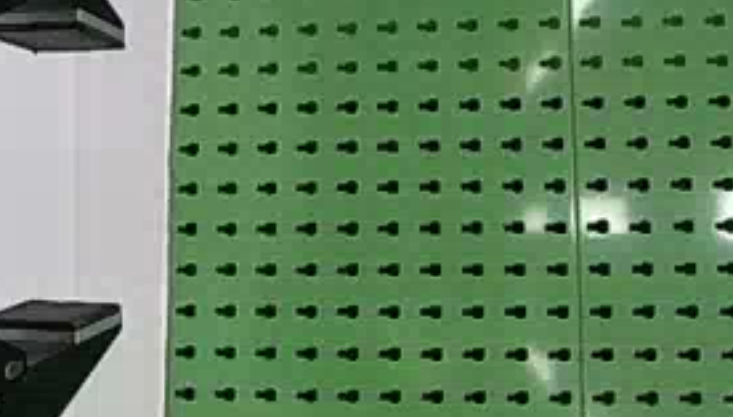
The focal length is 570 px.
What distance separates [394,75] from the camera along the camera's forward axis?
0.704 m

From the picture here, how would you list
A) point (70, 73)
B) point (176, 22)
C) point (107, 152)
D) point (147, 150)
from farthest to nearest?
point (176, 22) > point (147, 150) > point (107, 152) > point (70, 73)

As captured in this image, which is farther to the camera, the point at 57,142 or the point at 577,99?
the point at 577,99

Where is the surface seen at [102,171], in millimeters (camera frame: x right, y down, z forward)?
(-274, -39, 591)

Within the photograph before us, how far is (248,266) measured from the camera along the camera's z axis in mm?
707

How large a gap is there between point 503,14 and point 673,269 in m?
0.368

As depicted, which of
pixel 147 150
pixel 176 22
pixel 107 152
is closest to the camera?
pixel 107 152

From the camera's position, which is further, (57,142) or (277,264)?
(277,264)

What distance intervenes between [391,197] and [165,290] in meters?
0.300

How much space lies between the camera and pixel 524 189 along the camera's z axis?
69.1 centimetres

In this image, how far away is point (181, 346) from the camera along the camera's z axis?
709 millimetres

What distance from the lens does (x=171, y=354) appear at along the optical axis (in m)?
0.710

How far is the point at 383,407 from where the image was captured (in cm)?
69.5

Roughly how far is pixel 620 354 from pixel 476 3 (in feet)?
1.497

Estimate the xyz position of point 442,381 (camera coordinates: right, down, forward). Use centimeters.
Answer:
(9.0, 20.4, 69.2)

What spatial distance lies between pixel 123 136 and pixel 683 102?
661 millimetres

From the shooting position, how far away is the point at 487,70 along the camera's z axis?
0.699 m

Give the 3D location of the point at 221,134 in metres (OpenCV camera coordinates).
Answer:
(-0.181, -0.094, 0.713)

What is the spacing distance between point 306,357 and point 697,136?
54.4cm

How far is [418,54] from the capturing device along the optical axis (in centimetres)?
70.4

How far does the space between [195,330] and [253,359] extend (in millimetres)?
80

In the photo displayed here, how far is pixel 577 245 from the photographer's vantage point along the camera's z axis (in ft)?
2.255

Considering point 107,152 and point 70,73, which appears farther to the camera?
point 107,152
